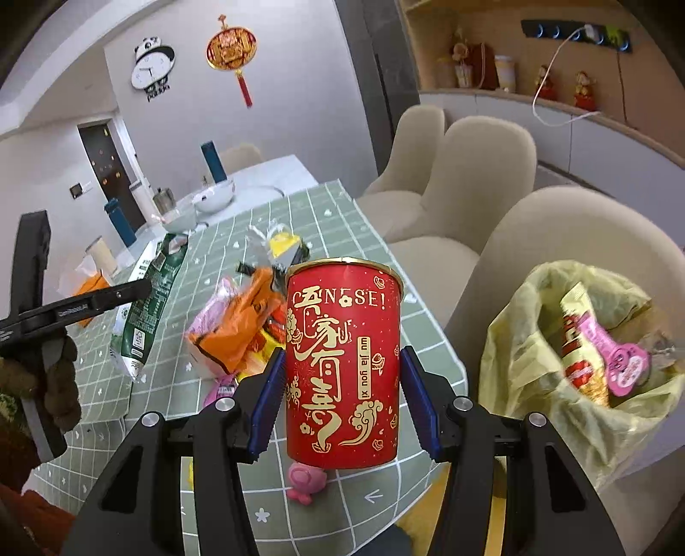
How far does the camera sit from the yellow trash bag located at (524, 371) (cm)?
15.3 cm, roughly.
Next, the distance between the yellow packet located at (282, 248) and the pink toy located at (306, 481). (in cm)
About 32.2 cm apart.
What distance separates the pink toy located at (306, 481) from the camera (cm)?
Estimated at 15.9 cm.
